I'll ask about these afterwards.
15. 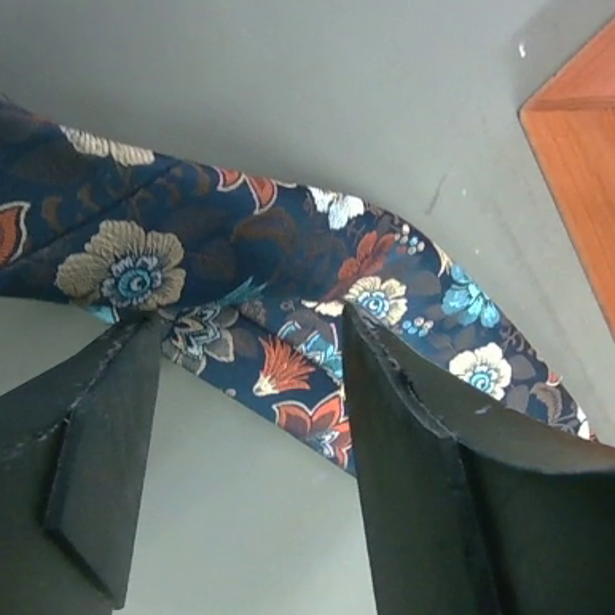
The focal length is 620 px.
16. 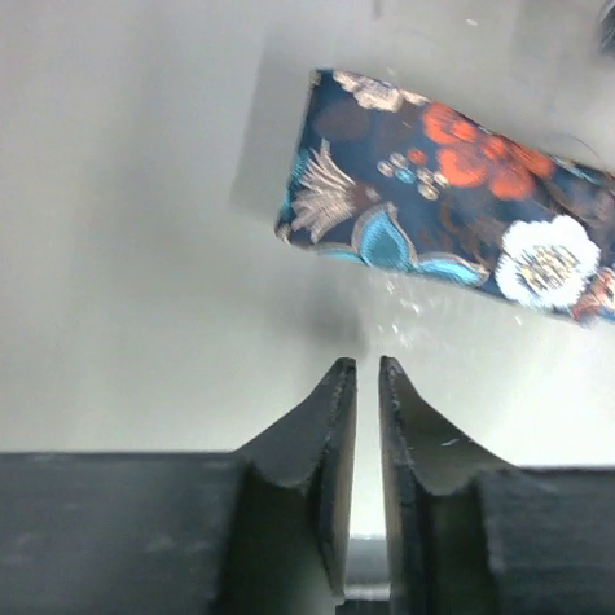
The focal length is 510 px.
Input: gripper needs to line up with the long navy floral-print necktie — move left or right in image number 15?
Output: left
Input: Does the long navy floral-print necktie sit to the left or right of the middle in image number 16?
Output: right
